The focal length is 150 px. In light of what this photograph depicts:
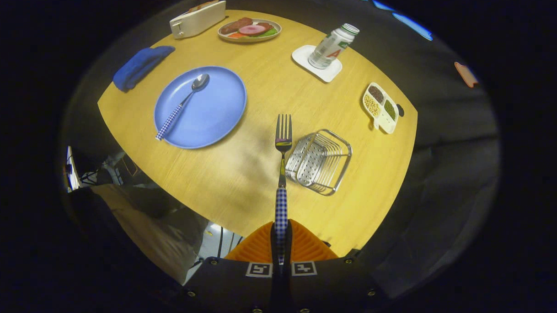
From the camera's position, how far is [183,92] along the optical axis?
0.862ft

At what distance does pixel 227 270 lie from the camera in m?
0.05

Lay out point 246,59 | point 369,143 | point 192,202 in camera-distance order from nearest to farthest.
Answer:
point 192,202
point 246,59
point 369,143

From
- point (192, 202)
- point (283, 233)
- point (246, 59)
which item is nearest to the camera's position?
point (283, 233)

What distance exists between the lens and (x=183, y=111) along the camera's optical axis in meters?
0.26

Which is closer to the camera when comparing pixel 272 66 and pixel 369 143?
pixel 272 66

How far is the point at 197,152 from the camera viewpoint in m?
0.27

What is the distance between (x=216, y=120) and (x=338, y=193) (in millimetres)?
332

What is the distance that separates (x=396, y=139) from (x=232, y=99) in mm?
504

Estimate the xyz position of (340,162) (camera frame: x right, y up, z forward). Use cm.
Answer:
(14.6, -1.6, 33.4)

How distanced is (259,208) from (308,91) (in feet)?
1.08

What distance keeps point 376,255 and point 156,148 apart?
0.80m

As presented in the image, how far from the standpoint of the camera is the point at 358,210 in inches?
13.41

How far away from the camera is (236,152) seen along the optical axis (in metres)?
0.29

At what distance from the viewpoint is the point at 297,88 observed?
1.067 ft

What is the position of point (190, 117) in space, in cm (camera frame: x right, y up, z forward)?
(-18.7, 9.8, 26.8)

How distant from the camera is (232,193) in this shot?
282 mm

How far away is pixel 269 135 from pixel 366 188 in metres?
0.30

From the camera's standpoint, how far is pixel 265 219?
292 mm

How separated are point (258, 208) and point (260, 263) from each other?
0.781 ft

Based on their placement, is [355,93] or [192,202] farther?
[355,93]

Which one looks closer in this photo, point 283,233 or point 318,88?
point 283,233

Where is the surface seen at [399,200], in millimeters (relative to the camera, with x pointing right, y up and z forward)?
(429, -174, 381)
